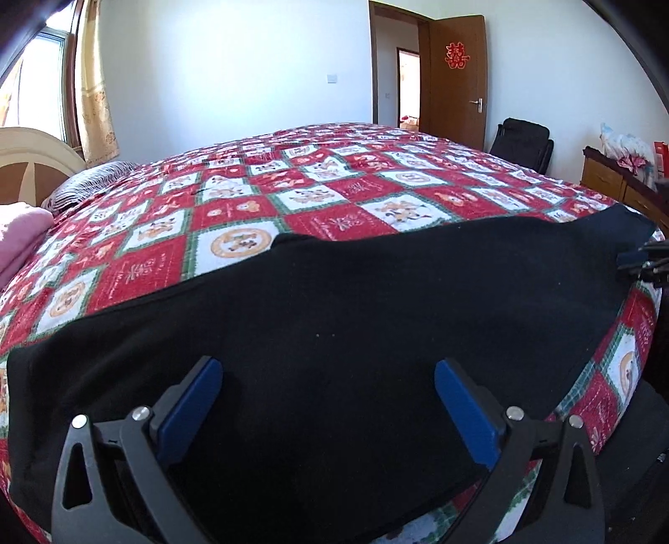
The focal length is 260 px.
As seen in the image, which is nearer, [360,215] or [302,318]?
[302,318]

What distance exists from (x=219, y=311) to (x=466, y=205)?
286 millimetres

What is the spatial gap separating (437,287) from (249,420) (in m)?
0.121

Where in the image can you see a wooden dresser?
(614, 179)

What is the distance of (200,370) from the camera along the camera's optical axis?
0.088 m

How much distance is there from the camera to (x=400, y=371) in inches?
4.14

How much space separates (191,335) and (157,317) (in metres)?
0.026

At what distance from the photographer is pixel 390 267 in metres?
0.151

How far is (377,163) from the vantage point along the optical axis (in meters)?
0.437

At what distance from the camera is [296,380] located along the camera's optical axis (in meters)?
0.102

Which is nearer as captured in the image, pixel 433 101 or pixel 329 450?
pixel 329 450

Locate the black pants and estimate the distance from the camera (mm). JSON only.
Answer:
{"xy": [376, 318], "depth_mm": 126}

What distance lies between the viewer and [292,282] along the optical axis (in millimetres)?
139

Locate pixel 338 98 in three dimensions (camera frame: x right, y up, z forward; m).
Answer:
(0.111, 1.791, 1.976)

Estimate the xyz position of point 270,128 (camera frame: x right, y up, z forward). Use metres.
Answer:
(-0.505, 1.416, 1.953)

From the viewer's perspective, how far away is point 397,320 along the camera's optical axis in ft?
0.411

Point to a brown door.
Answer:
(456, 80)

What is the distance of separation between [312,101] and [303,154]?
1.968 meters

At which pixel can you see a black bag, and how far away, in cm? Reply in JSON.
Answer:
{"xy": [523, 138], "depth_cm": 145.9}

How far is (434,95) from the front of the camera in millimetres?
2135
